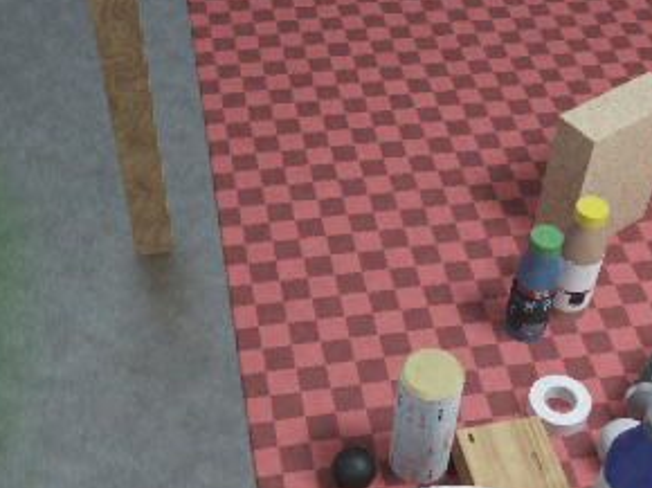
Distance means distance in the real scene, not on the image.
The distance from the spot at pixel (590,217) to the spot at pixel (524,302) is 10.1 cm.
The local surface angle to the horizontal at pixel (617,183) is 90 deg.
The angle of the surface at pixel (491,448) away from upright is 90 deg.
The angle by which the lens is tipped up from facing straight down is 45 deg.
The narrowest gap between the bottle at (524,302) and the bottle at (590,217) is 1.0 cm.
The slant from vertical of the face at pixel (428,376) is 90 deg.
